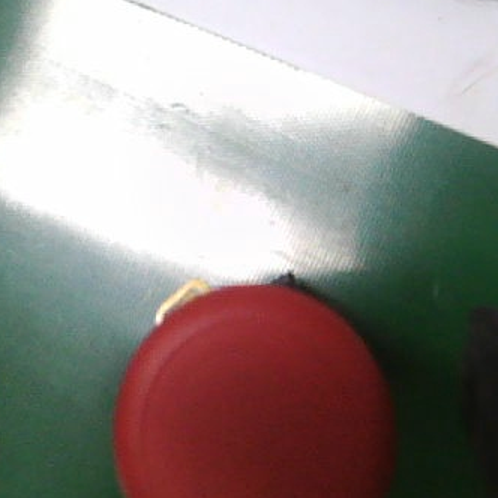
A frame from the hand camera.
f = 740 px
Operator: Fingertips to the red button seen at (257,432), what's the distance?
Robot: The red button seen at (257,432) is 1.0 centimetres away.
